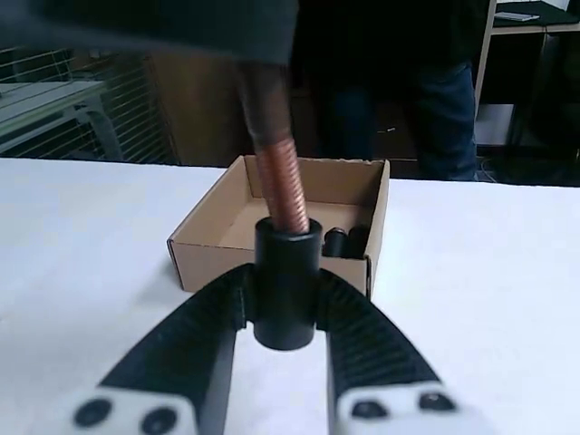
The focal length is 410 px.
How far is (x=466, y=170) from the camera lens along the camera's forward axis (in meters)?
1.12

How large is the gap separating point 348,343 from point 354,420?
0.081 feet

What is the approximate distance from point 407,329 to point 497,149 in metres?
2.22

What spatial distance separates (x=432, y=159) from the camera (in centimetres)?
110.1

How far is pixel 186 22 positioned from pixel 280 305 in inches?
3.24

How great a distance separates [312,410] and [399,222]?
0.21 meters

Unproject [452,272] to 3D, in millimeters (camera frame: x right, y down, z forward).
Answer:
(122, 43, 325)

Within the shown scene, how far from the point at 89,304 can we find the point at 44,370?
2.38 inches

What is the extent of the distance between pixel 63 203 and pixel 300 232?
0.45 m

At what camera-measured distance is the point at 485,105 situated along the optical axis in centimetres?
211.4

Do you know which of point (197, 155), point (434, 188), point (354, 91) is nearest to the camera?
point (434, 188)

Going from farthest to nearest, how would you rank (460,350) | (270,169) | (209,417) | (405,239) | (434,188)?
1. (434,188)
2. (405,239)
3. (460,350)
4. (270,169)
5. (209,417)

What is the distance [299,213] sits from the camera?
11.3 cm

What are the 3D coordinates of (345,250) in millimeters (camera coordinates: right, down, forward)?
(37, 27, 331)

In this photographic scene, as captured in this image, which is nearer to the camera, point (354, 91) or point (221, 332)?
point (221, 332)

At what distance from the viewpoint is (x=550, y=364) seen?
24.7 cm

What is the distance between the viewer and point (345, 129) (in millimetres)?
1044

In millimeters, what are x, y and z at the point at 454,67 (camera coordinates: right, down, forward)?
(350, -340, 929)

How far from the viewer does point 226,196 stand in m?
0.39

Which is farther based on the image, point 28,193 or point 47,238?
point 28,193

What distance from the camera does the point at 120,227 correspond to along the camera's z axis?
1.366 feet

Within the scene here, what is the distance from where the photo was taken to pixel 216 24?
0.07 m

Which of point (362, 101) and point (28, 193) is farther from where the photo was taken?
point (362, 101)
